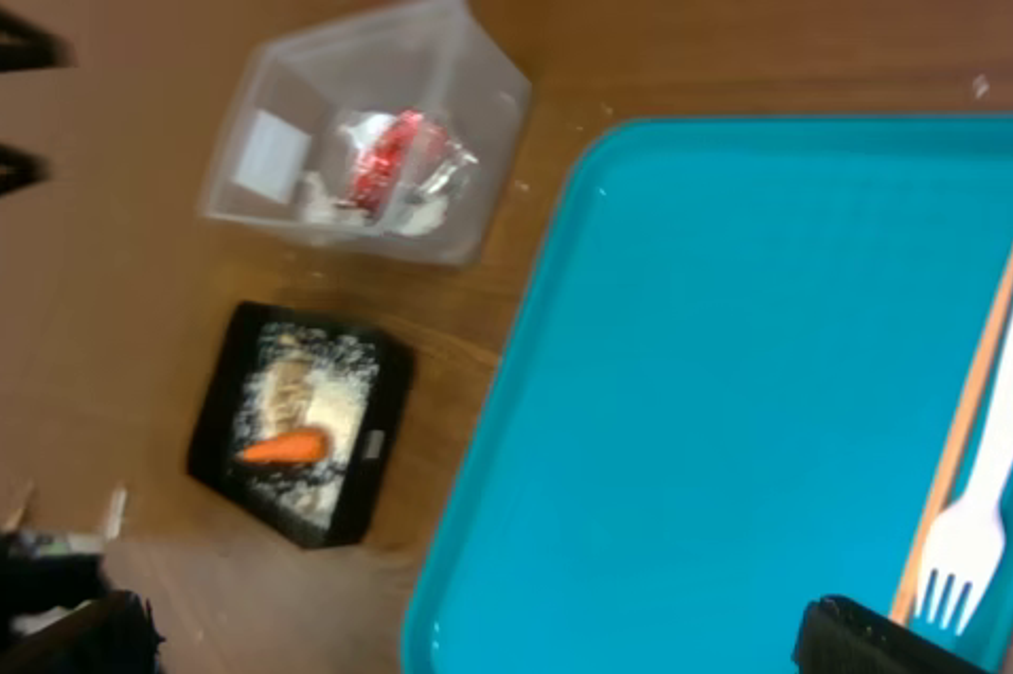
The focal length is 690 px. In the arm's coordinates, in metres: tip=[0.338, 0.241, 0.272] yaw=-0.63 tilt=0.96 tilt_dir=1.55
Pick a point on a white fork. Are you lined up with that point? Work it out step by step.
White fork: at (963, 547)
Going straight down, the gripper lands at: (883, 611)
Offset right in the image ~ 0.035 m
Offset up in the image ~ 0.025 m
Image right, in the arm's axes = (cos(yaw), sin(yaw)) = (cos(-0.63), sin(-0.63)) = (0.808, -0.589)
Image up, in the arm's axes = (-sin(yaw), cos(yaw)) = (0.589, 0.808)
Move = offset right * image right + offset up * image up = 0.035 * (0.808, -0.589) + 0.025 * (0.589, 0.808) = (0.043, 0.000) m
New position = tip + move = (0.338, 0.241) + (0.043, 0.000) = (0.381, 0.241) m
Length of the move = sqrt(0.043**2 + 0.000**2) = 0.043 m
Lined up (within 0.02 m)? 0.043 >= 0.02, so no
